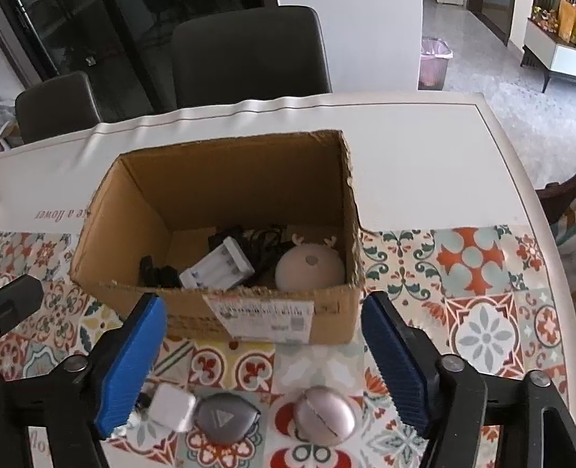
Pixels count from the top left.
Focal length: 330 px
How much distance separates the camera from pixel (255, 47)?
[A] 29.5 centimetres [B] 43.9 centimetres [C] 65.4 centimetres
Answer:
C
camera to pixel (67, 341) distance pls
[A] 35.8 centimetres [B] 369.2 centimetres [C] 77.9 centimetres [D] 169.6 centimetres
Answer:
A
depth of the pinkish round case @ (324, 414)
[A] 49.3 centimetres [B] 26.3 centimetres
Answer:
B
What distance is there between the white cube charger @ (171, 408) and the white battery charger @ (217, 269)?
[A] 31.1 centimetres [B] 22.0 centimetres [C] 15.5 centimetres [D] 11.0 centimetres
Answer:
C
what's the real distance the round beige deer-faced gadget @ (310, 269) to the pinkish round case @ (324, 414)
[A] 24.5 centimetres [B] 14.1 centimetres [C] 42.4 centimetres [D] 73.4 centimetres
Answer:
B
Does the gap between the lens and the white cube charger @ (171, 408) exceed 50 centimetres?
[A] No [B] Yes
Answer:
A
